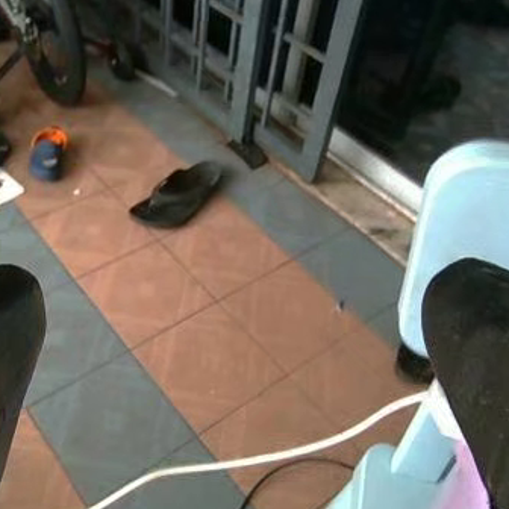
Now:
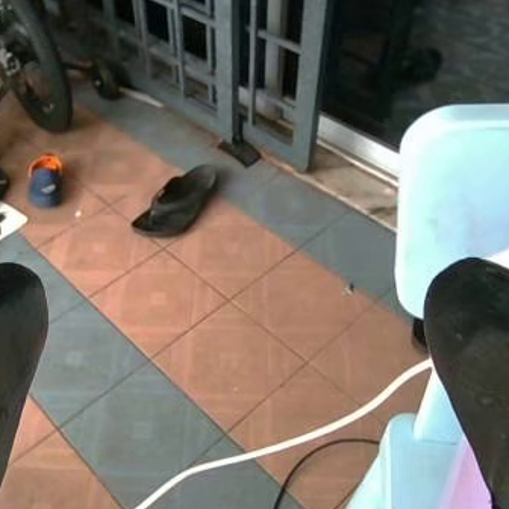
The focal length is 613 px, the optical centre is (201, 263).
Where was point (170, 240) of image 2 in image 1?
[166, 232]
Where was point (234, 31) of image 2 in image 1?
[260, 30]
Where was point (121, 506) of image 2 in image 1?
[81, 497]
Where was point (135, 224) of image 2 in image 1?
[133, 211]
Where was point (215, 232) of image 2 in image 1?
[213, 230]
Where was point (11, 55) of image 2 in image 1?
[30, 21]
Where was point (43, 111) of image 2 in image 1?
[54, 82]
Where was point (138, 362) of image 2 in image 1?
[118, 351]
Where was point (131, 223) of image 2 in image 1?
[128, 209]
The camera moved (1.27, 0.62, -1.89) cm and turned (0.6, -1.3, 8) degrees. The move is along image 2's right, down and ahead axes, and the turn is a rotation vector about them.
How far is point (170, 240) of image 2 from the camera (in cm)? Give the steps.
In image 1: (166, 232)
Lens distortion: small
Corrected for the turn = (166, 232) rotated by (-0.6, 1.3, -8) degrees = (176, 243)
Shift in x = 176 - 170 = 6 px, too small to triangulate
Depth by eye: about 120.6 cm
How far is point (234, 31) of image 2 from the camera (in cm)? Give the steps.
In image 1: (260, 30)
Lens distortion: small
Corrected for the turn = (260, 30) rotated by (-0.6, 1.3, -8) degrees = (241, 30)
Shift in x = 241 - 234 = 7 px, too small to triangulate
Depth by eye: about 118.8 cm
